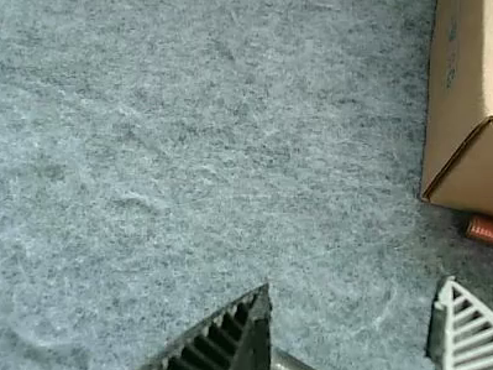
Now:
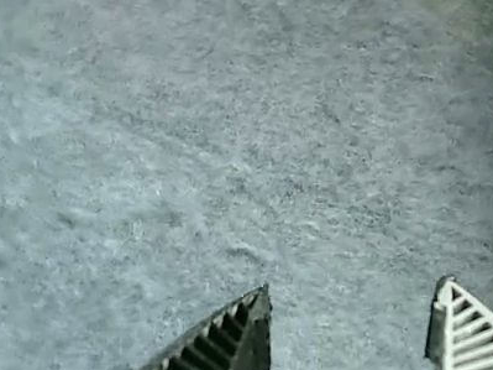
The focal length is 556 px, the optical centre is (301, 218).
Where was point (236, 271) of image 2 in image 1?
[127, 223]
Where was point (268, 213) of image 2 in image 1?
[160, 159]
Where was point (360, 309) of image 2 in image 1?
[260, 252]
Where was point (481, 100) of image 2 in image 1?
[381, 29]
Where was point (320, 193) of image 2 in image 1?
[215, 135]
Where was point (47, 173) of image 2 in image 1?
out of view
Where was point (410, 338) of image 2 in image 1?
[312, 276]
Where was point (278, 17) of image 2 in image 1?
out of view
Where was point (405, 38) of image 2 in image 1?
out of view
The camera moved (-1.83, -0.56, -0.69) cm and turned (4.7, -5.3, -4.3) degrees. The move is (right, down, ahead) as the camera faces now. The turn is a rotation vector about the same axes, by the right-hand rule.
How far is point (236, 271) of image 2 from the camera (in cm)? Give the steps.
In image 1: (127, 223)
Lens distortion: small
Corrected for the turn = (127, 223) rotated by (-4.7, 5.3, 4.3) degrees = (180, 257)
Disparity in x = 180 - 236 = -56 px
Pixels from centre = 180 - 301 = -121 px
Depth = (focal length * move right - pixels from centre * move ahead) / disparity = (556 * (-1.83) - (-121) * (-0.69)) / (-56) = (-1017.48 - 83.49) / (-56) = -1100.97 / (-56) = 19.7 cm
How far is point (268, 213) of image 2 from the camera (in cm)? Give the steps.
In image 1: (160, 159)
Lens distortion: small
Corrected for the turn = (160, 159) rotated by (-4.7, 5.3, 4.3) degrees = (217, 197)
Disparity in x = 217 - 268 = -51 px
Pixels from centre = 217 - 301 = -84 px
Depth = (focal length * move right - pixels from centre * move ahead) / disparity = (556 * (-1.83) - (-84) * (-0.69)) / (-51) = (-1017.48 - 57.96) / (-51) = -1075.44 / (-51) = 21.1 cm
